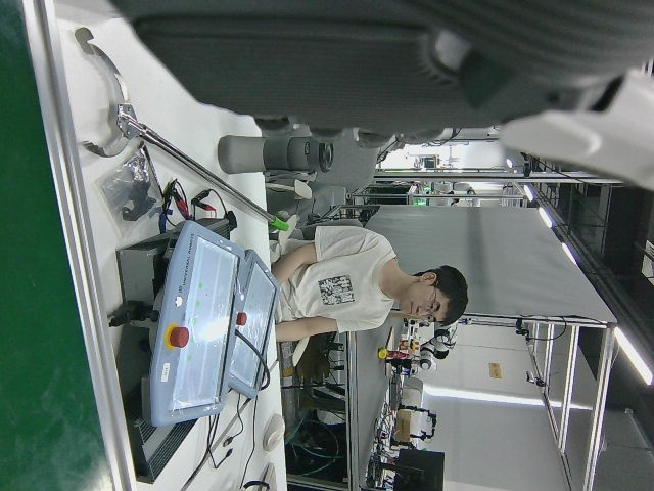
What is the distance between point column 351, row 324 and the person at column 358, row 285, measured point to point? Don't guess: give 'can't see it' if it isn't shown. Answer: approx. 15.8 cm
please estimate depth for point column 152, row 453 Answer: approx. 74.0 cm
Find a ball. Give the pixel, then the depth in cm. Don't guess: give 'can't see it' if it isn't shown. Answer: can't see it
